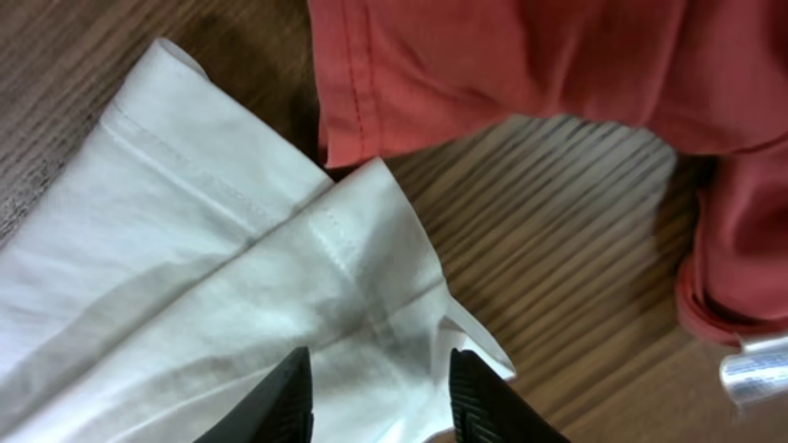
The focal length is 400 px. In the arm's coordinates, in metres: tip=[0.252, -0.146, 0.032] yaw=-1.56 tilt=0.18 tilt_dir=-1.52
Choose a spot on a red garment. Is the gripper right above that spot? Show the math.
Red garment: at (436, 65)
Spot straight below the gripper: (372, 293)
Offset right in the picture ≈ 0.013 m
Offset up in the picture ≈ 0.066 m
Picture right, in the arm's axes = (cos(yaw), sin(yaw)) = (cos(-1.56), sin(-1.56)) = (0.011, -1.000)
Picture up, in the arm's axes = (-sin(yaw), cos(yaw)) = (1.000, 0.011)
Move = offset right * picture right + offset up * picture up = 0.013 * (0.011, -1.000) + 0.066 * (1.000, 0.011) = (0.066, -0.012) m
Target = tip + move = (0.252, -0.146) + (0.066, -0.012) = (0.318, -0.158) m
Length of the move = sqrt(0.066^2 + (-0.012)^2) = 0.067 m
Lined up (within 0.02 m)? 0.067 >= 0.02, so no
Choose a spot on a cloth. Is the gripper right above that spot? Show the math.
Cloth: at (195, 260)
Spot straight below the gripper: (372, 293)
Offset right in the picture ≈ -0.051 m
Offset up in the picture ≈ 0.014 m
Picture right, in the arm's axes = (cos(yaw), sin(yaw)) = (cos(-1.56), sin(-1.56)) = (0.011, -1.000)
Picture up, in the arm's axes = (-sin(yaw), cos(yaw)) = (1.000, 0.011)
Move = offset right * picture right + offset up * picture up = -0.051 * (0.011, -1.000) + 0.014 * (1.000, 0.011) = (0.013, 0.051) m
Target = tip + move = (0.252, -0.146) + (0.013, 0.051) = (0.265, -0.095) m
Length of the move = sqrt(0.013^2 + 0.051^2) = 0.053 m
Lined up (within 0.02 m)? 0.053 >= 0.02, so no
